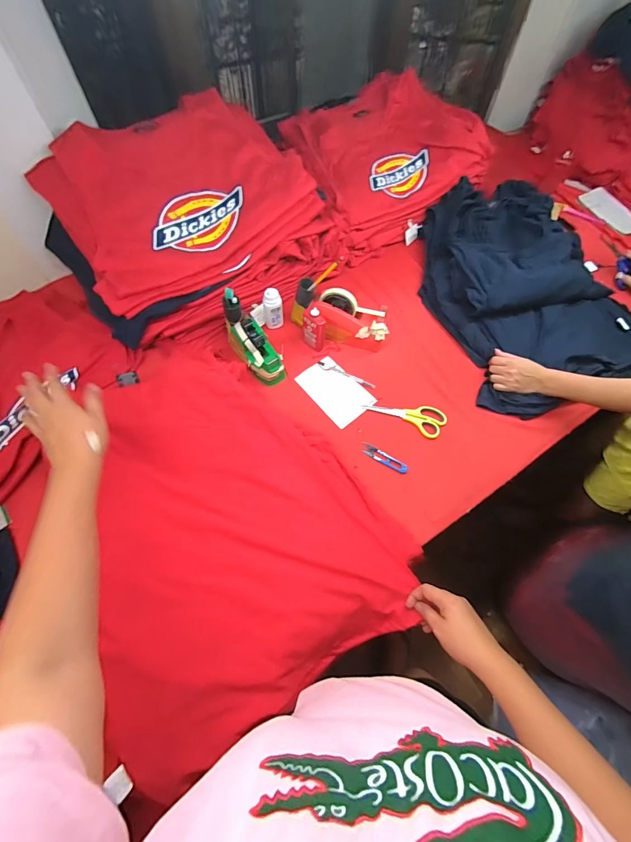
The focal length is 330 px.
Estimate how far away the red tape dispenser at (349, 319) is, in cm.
78.6
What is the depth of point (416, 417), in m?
0.75
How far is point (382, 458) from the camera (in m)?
0.70
